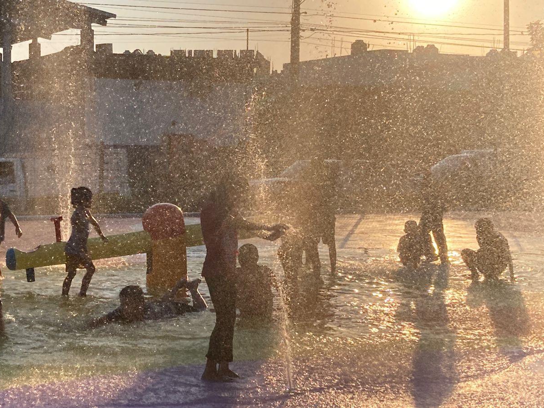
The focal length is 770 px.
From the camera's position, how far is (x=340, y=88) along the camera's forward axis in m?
37.7

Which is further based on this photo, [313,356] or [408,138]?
[408,138]

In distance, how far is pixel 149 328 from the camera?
7613 millimetres

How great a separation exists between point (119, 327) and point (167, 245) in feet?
8.28

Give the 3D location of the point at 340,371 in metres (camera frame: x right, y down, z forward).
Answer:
(0.53, 1.30, 6.04)

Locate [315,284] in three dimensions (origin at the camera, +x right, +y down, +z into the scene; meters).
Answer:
(0.58, 1.09, 10.49)

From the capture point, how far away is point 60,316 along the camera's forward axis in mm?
8235

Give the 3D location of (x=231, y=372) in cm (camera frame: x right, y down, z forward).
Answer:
(-30, 125, 575)

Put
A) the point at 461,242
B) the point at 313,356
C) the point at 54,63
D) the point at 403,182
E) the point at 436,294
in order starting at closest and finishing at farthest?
1. the point at 313,356
2. the point at 436,294
3. the point at 461,242
4. the point at 403,182
5. the point at 54,63

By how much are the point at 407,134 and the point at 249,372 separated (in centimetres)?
3742

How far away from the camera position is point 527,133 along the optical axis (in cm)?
3671

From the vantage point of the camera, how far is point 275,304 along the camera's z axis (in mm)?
9250

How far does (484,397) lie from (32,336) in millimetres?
4150

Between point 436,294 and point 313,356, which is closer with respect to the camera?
point 313,356

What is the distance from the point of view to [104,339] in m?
7.10

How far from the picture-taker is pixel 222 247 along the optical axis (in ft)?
19.1

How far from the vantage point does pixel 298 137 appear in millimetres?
37322

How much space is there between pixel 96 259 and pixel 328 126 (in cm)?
2884

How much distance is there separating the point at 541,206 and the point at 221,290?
2330 centimetres

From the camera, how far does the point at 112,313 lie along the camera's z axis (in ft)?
25.6

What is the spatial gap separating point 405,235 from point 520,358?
565cm

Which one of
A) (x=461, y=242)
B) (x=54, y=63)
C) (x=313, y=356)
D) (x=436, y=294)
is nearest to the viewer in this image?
(x=313, y=356)

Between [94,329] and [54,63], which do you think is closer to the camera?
[94,329]
